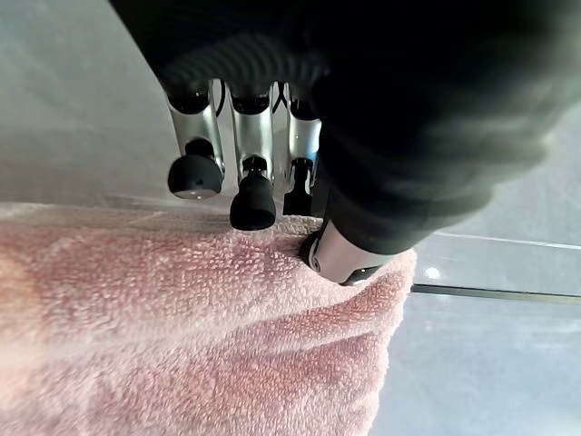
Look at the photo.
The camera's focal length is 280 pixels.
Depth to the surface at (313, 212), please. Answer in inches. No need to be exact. 5 in
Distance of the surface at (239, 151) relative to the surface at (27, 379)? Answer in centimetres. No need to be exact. 15 cm
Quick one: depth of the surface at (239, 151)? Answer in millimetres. 135 mm
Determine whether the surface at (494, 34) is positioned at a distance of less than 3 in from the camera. yes
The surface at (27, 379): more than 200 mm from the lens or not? no
